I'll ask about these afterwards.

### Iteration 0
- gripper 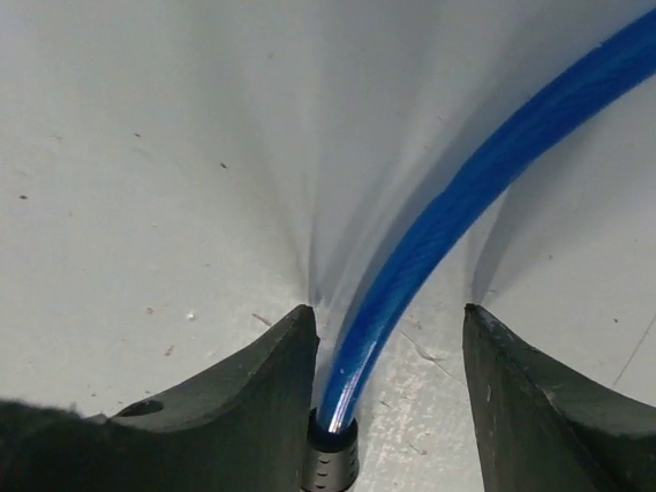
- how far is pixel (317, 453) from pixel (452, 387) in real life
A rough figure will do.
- 5 cm.

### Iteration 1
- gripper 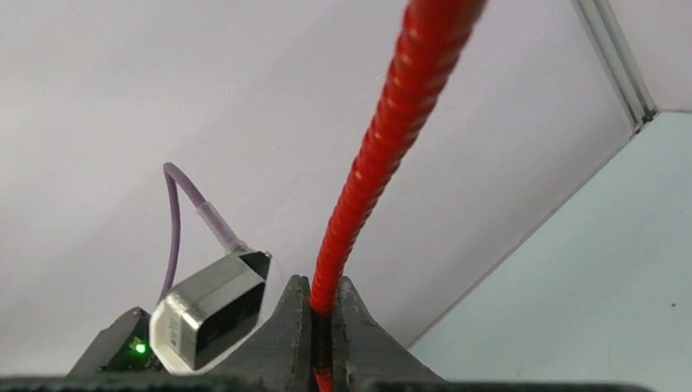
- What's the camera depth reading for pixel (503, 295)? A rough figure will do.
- 73 cm.
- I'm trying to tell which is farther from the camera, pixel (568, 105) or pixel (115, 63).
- Pixel (568, 105).

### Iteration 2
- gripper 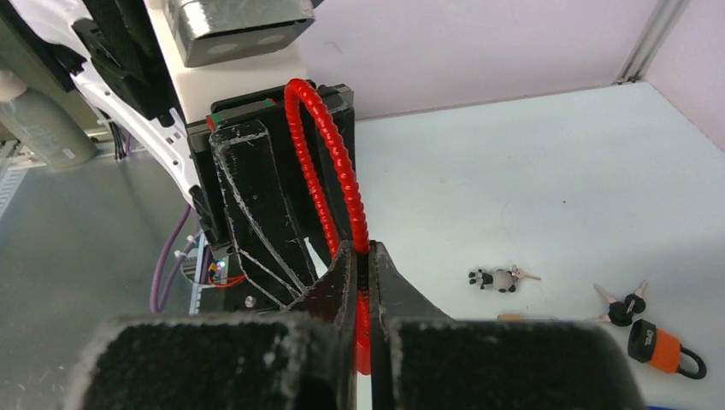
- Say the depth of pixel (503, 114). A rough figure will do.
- 68 cm.
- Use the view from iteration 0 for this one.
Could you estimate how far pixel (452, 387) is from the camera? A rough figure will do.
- 17 cm.
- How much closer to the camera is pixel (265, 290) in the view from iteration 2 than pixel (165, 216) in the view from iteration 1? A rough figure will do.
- 46 cm.
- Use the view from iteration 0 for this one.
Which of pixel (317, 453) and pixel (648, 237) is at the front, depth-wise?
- Pixel (648, 237).
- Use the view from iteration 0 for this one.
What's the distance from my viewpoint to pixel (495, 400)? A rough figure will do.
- 10 cm.
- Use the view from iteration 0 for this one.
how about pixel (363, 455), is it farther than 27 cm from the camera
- No.
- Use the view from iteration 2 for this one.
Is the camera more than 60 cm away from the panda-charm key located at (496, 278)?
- No.
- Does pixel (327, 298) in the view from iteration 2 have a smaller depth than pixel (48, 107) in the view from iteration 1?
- Yes.
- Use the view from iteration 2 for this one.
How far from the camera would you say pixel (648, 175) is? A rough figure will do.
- 57 cm.
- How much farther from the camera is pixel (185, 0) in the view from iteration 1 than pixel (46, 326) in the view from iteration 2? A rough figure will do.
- 14 cm.
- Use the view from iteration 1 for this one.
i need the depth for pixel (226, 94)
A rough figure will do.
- 66 cm.
